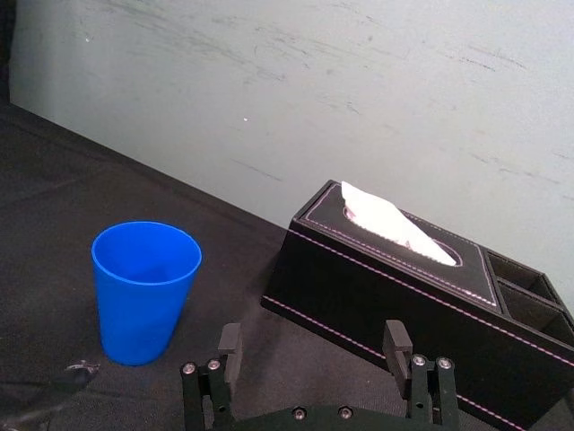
What is the length of the blue cup at its widest or tallest, whichever is longer? [m] Number only.
=> 0.095
What's the minimum gripper opening that fits around the blue cup? [m] Number only.
=> 0.054
